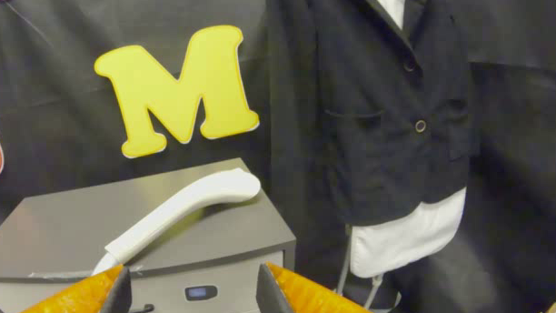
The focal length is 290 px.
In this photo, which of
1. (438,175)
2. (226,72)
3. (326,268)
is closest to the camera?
(438,175)

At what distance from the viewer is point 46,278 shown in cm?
25.6

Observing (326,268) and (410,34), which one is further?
(326,268)

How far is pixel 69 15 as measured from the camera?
0.474 m

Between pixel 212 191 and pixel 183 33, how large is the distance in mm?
445

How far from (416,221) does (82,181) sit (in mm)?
830

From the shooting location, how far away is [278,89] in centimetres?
49.2

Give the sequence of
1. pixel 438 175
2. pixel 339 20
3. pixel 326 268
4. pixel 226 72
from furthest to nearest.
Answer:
pixel 326 268, pixel 226 72, pixel 438 175, pixel 339 20

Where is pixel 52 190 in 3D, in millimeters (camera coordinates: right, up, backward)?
(-602, -112, -618)

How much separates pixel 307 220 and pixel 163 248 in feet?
1.134

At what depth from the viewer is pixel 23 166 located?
1.830 feet

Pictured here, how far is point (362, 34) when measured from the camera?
1.459ft

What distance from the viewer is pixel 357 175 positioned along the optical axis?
0.521 meters

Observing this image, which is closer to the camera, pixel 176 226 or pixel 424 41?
pixel 176 226

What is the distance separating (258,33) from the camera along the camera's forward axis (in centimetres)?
66.0

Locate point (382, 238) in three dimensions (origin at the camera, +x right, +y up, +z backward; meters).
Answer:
(0.228, -0.191, -0.566)

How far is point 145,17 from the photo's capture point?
552 millimetres

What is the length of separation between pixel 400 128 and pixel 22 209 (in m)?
0.770

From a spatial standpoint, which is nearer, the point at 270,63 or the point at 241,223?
the point at 241,223

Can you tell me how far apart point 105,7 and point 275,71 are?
17.34 inches

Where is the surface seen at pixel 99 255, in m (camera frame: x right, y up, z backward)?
(-0.229, -0.156, -0.317)

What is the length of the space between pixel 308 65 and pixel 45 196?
0.624m

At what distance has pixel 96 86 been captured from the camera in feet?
1.870
